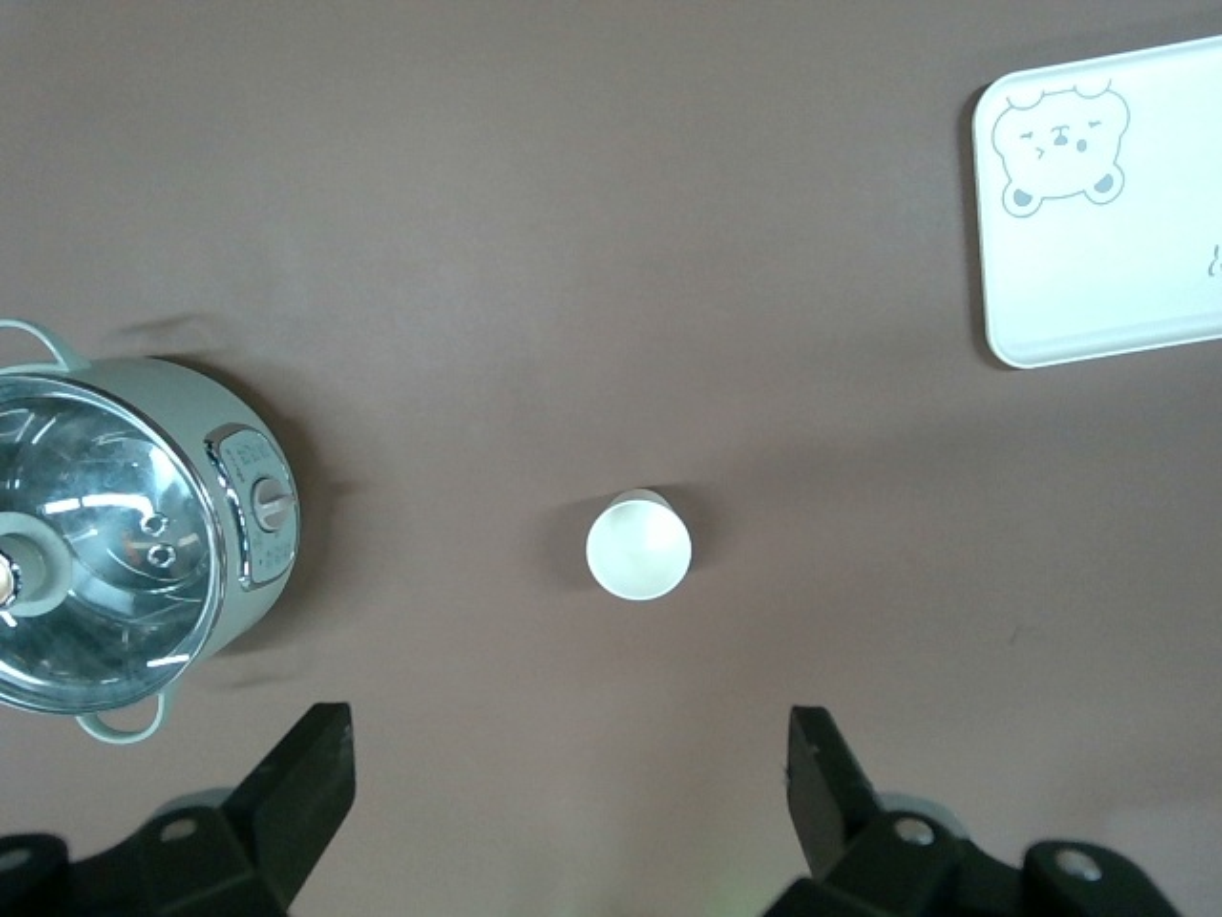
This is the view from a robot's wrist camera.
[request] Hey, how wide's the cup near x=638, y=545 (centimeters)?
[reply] About 7.5 cm
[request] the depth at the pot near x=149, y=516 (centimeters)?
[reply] About 53.1 cm
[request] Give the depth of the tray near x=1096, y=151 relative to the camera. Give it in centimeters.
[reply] About 56.2 cm
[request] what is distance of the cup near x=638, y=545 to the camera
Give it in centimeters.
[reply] About 53.4 cm
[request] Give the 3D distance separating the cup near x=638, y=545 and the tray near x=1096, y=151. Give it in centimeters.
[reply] About 46.2 cm
